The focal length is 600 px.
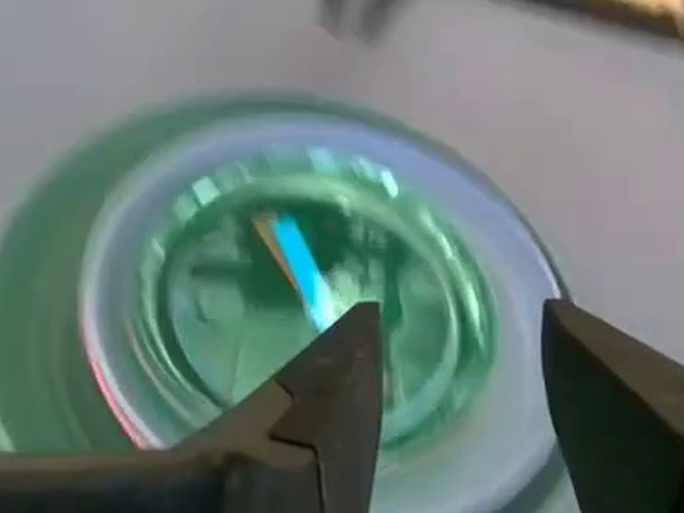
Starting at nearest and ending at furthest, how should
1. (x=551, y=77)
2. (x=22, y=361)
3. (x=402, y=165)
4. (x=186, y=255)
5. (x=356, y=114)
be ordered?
1. (x=22, y=361)
2. (x=186, y=255)
3. (x=402, y=165)
4. (x=356, y=114)
5. (x=551, y=77)

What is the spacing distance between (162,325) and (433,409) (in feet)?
0.353

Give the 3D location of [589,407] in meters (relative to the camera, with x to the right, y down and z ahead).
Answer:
(0.034, 0.021, 0.080)

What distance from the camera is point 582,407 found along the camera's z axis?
0.083 m

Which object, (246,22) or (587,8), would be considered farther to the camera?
(587,8)

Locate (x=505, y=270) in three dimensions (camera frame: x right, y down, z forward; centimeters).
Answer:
(7.7, 0.6, 27.5)

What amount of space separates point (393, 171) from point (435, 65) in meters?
0.202

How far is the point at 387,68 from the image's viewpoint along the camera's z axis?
44.0 cm

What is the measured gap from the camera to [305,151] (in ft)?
0.945

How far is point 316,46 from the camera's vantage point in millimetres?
437

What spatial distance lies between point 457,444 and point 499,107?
302 millimetres

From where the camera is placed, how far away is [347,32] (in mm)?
457

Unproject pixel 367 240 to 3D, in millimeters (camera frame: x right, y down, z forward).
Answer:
(13, -8, 282)

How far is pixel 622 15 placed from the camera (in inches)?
23.16

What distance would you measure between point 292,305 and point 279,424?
0.200 metres

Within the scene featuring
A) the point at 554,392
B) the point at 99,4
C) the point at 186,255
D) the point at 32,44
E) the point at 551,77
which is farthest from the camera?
the point at 551,77

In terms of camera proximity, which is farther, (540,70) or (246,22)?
(540,70)

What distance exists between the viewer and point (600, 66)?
0.523 m

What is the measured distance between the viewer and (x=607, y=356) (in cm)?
7.7

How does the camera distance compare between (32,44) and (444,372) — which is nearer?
(444,372)

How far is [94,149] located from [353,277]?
0.127 m

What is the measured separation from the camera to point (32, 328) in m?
0.229

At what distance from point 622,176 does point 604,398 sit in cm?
40.0
